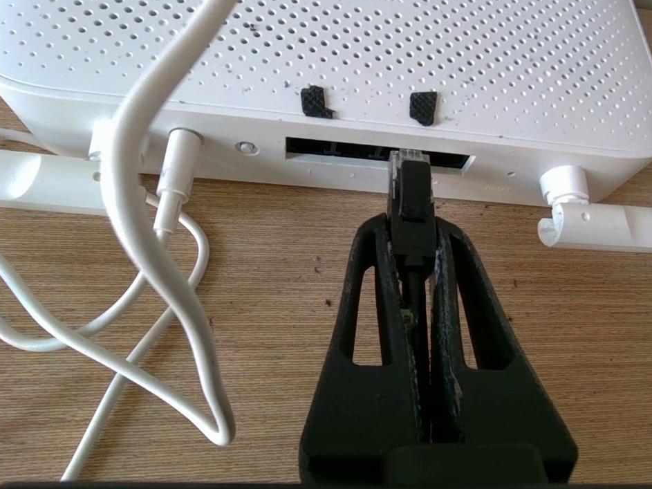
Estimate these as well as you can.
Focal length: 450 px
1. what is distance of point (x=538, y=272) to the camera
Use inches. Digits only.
5.6
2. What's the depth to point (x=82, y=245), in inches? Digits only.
5.4
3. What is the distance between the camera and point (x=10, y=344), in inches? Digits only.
4.9
